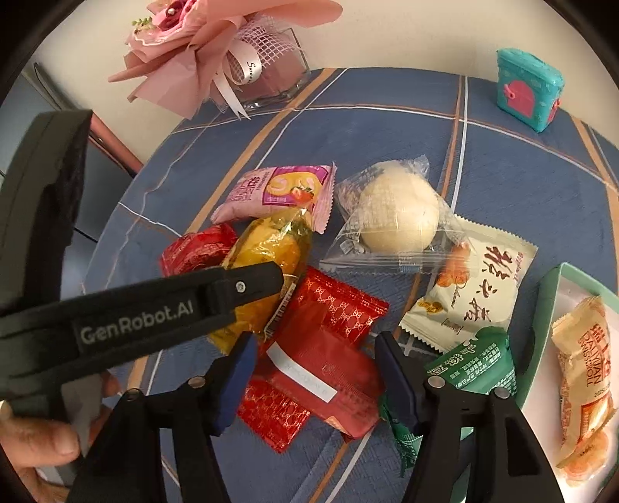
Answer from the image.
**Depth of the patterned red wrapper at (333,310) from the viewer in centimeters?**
14.1 cm

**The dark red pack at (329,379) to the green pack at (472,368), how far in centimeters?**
6.9 cm

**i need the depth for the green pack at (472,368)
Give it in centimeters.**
8.6 cm

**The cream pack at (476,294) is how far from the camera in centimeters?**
10.9 cm

